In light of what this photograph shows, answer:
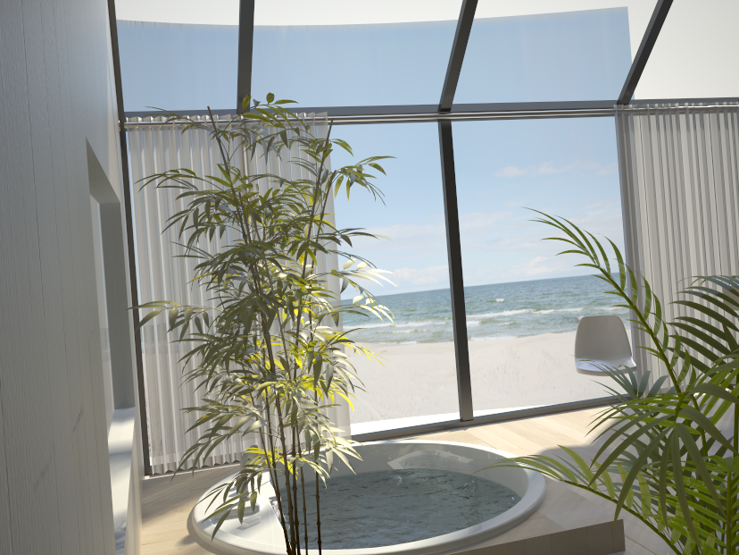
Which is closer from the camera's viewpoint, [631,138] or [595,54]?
[631,138]

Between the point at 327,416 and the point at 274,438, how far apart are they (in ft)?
1.17

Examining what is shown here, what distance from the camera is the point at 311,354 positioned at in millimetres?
2199

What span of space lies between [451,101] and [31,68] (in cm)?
451

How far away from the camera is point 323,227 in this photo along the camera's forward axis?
495 centimetres

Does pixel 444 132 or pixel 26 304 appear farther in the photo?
pixel 444 132

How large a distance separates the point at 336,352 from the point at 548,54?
48.0ft

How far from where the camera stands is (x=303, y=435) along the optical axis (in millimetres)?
4937

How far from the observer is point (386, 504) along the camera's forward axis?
152 inches

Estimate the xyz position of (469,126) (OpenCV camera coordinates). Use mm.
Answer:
(2020, -3032, 15692)

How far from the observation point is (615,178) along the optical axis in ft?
51.3

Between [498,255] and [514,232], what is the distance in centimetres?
56

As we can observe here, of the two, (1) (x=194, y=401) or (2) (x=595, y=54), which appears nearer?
(1) (x=194, y=401)

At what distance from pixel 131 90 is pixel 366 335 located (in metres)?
6.36

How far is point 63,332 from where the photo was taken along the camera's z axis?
990 millimetres

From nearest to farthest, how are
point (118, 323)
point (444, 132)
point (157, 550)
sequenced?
point (157, 550) → point (118, 323) → point (444, 132)

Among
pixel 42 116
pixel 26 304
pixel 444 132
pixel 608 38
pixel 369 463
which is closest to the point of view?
pixel 26 304

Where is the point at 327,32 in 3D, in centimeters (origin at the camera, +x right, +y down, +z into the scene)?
(-84, -482, 1535)

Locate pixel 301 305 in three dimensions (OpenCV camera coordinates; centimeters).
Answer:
(-20, 8, 230)

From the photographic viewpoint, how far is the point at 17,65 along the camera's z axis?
75 centimetres

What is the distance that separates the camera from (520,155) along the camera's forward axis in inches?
619

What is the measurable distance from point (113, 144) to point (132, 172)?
123 centimetres

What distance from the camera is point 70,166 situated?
1.25 meters
